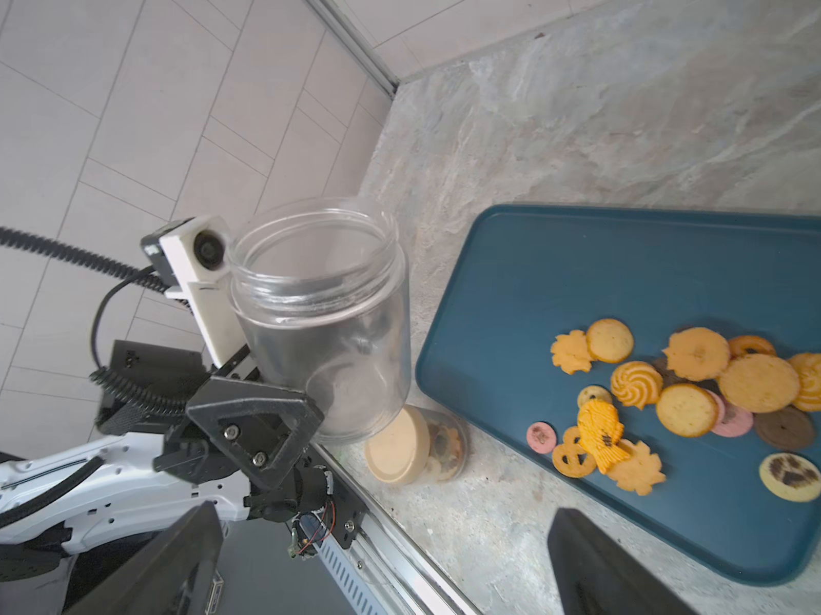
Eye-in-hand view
Query: Which direction, right or left, would a robot push the blue tray at (786, 278) to get it to the lid at (396, 451)?
A. left
B. right
Result: A. left
Query: Picture-wise, does getting the blue tray at (786, 278) to the lid at (396, 451) require moving it down or up?
A. down
B. up
Result: A. down
